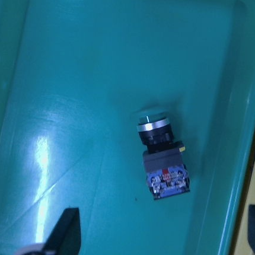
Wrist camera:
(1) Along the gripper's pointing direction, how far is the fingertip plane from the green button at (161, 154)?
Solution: 7.0 centimetres
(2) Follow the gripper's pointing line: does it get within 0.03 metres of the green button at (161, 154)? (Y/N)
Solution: Y
